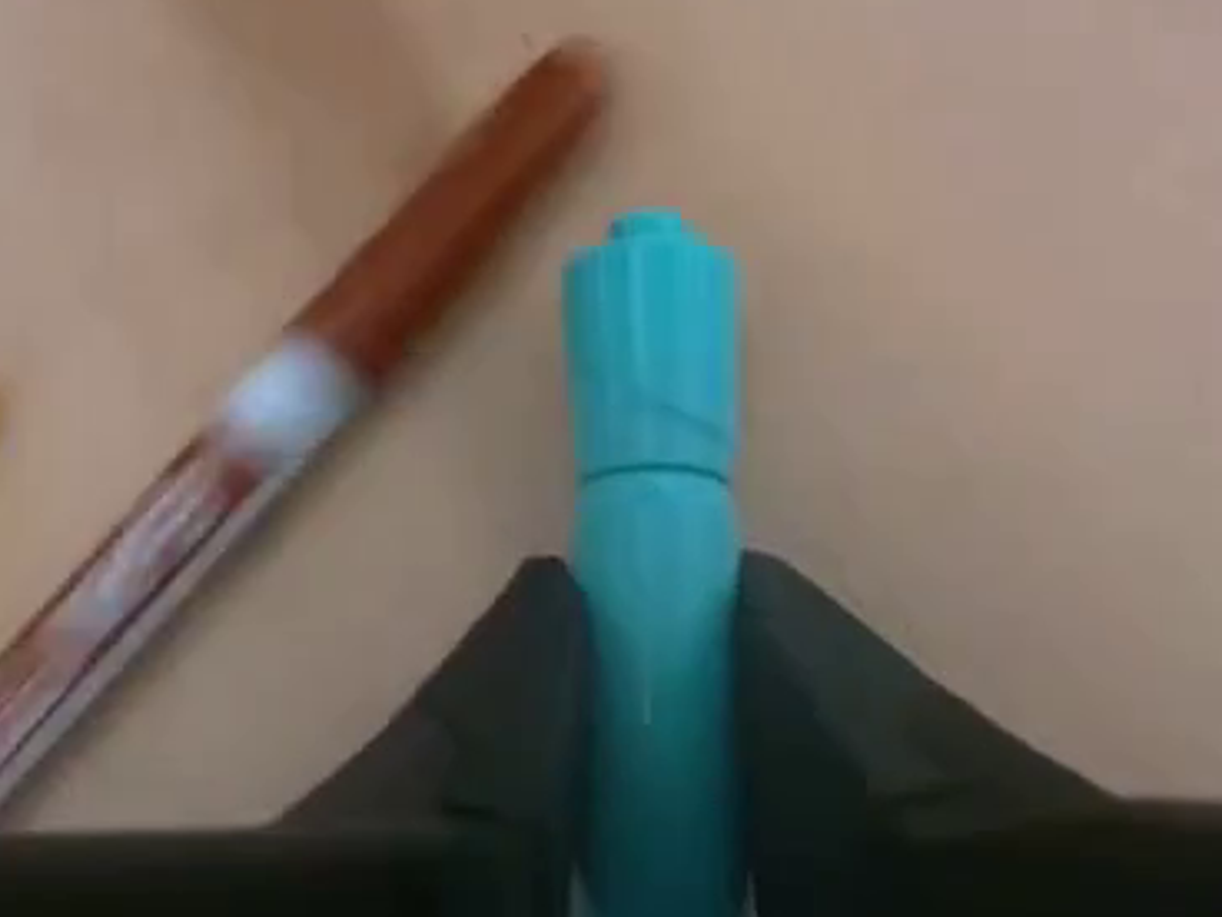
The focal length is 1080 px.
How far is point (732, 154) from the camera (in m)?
0.114
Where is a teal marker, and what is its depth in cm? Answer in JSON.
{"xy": [645, 390], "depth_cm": 9.6}
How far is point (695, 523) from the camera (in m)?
0.094
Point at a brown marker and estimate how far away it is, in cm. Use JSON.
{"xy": [317, 390], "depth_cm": 10.4}
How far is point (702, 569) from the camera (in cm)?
9.3
